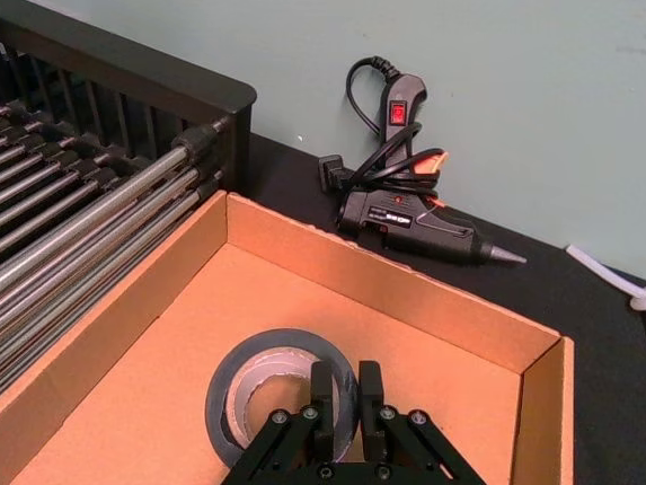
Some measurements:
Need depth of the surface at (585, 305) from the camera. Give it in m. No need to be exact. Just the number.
0.28
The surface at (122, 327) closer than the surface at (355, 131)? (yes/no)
yes
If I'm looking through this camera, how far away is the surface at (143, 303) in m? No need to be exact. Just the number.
0.22
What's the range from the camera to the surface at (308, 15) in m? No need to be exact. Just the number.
0.29
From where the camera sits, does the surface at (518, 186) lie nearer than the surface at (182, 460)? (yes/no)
no
